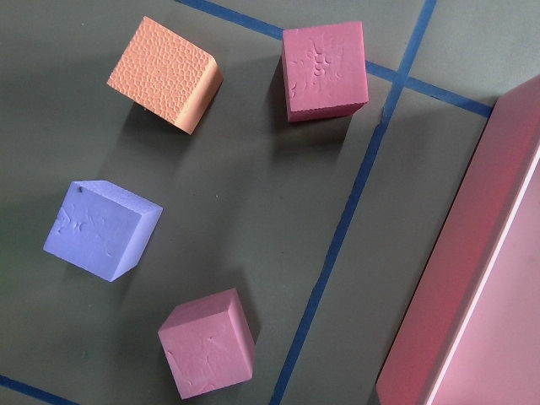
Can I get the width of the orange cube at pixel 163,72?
I'd say 3.0 inches.
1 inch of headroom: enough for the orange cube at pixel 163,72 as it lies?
no
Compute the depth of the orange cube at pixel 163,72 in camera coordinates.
Somewhere near 11.6 inches.
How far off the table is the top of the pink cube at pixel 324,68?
It reaches 2.3 inches.
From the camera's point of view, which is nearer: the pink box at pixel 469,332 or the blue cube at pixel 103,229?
The blue cube, it seems.
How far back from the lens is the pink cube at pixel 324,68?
11.7 inches, roughly.
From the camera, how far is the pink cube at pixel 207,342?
I'd estimate 12.2 inches.
